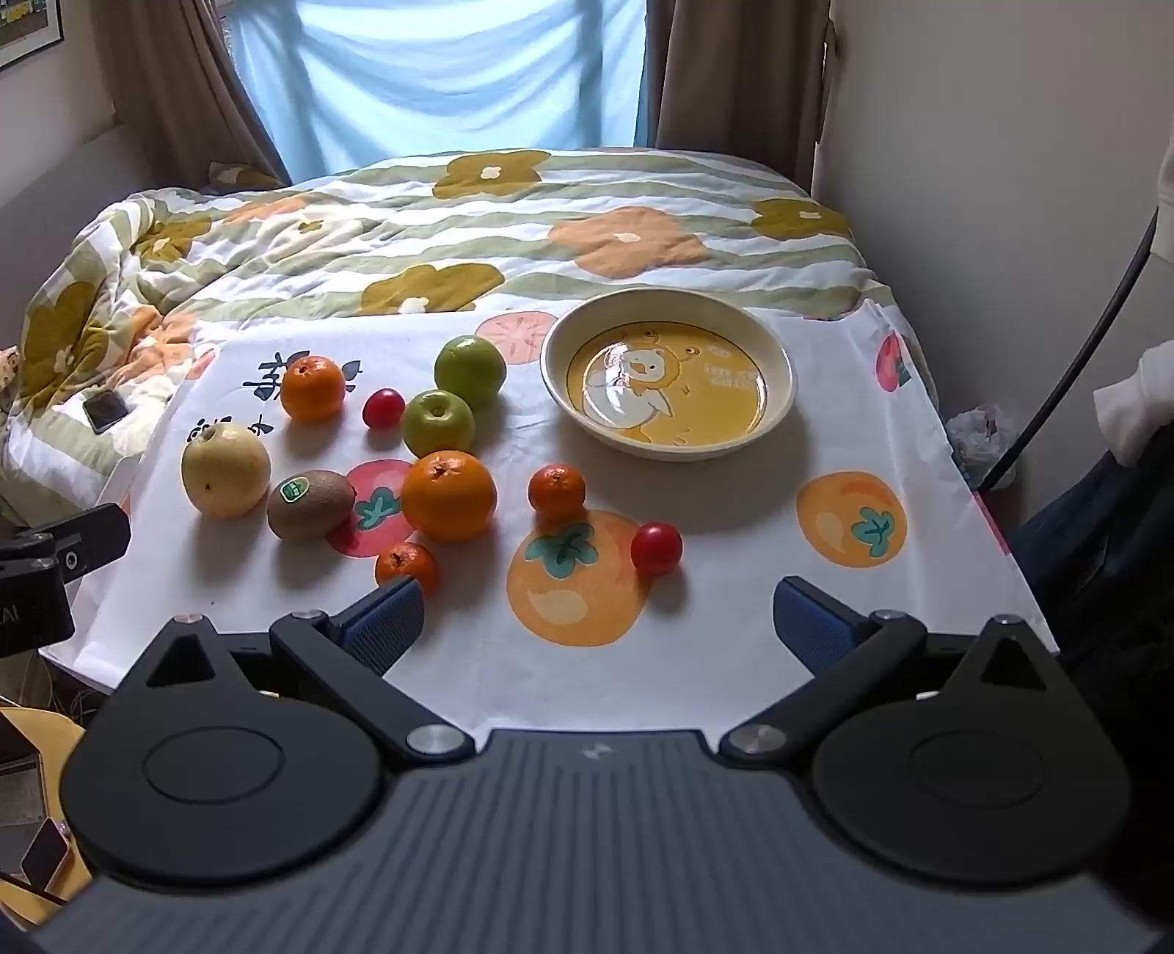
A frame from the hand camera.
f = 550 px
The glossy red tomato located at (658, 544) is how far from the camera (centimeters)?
Approx. 32.0 centimeters.
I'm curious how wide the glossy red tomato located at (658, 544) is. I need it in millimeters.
Approx. 31 millimeters.
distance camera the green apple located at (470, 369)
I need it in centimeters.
Approx. 40.2 centimeters.
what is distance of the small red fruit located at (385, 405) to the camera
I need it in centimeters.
Approx. 40.3 centimeters.
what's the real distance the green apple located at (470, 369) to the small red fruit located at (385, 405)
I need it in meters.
Approx. 0.074 meters.
